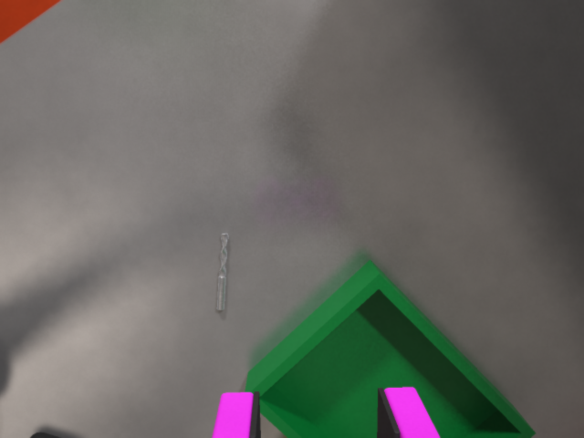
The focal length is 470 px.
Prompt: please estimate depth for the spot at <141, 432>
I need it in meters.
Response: ~0.368 m.

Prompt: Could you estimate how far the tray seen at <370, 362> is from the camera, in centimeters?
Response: ~35.6 cm.

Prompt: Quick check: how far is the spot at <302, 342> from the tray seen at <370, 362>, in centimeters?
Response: ~6.8 cm.

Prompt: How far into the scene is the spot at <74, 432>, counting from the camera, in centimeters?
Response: ~36.8 cm.

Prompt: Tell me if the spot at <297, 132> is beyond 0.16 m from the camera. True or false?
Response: True.

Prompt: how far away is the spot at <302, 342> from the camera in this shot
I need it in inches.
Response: ~12.6 in.

